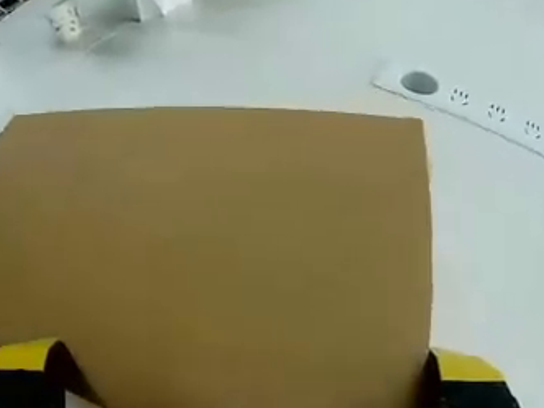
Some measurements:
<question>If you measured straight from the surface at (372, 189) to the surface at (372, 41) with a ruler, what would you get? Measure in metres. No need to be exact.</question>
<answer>0.32 m</answer>
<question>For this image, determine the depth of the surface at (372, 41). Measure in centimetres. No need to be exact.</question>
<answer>37 cm</answer>
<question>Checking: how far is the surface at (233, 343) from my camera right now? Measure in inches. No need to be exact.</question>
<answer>4 in</answer>
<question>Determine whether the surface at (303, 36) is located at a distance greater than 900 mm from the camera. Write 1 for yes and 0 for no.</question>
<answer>0</answer>
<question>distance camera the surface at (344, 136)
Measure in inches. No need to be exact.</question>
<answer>6 in</answer>
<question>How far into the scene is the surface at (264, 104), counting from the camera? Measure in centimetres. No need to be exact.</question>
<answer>32 cm</answer>
